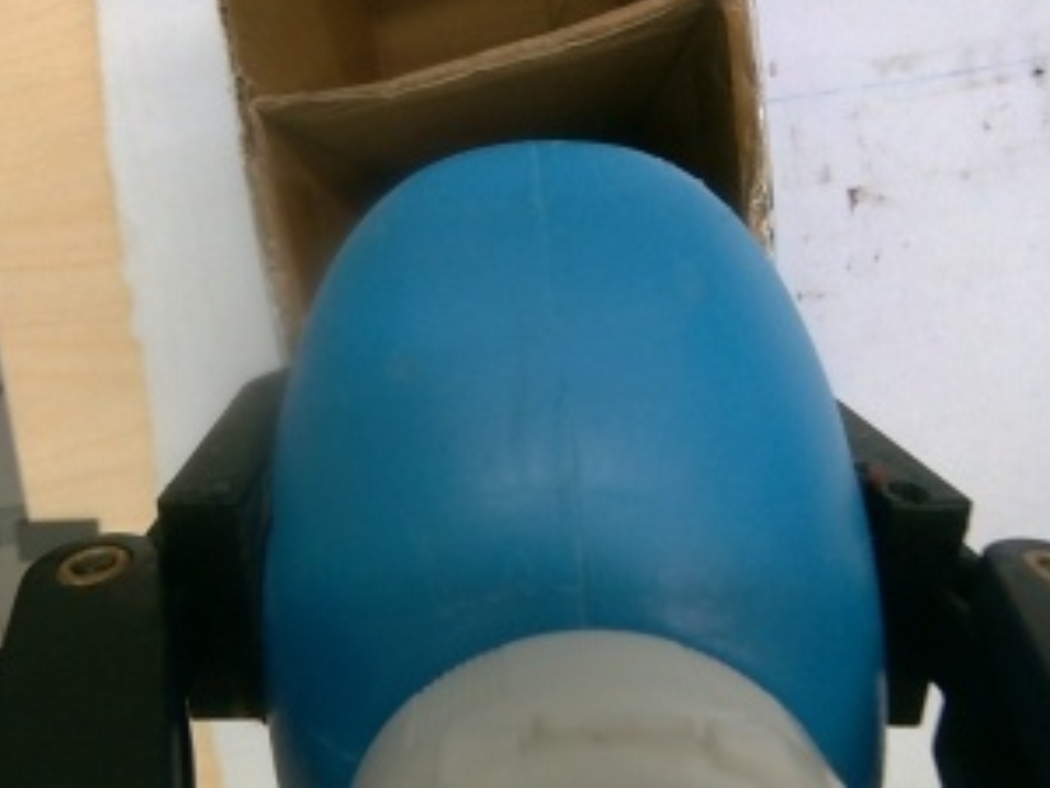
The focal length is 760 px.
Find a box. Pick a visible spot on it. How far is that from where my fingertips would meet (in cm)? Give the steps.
Where the fingertips would meet: at (521, 413), depth ≈ 11.2 cm
Box: at (607, 47), depth ≈ 15.0 cm
Forward = object depth − fingertip depth = 15.0 − 11.2 = 3.8 cm
Right of the fingertips ≈ 2.1 cm
Down from the fingertips ≈ -7.0 cm
Distance = √(forward² + right² + down²) = √(3.8² + 2.1² + (-7.0)²) = 8.2 cm
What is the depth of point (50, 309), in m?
0.357
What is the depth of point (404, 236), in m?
0.086
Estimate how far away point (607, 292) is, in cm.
7.7
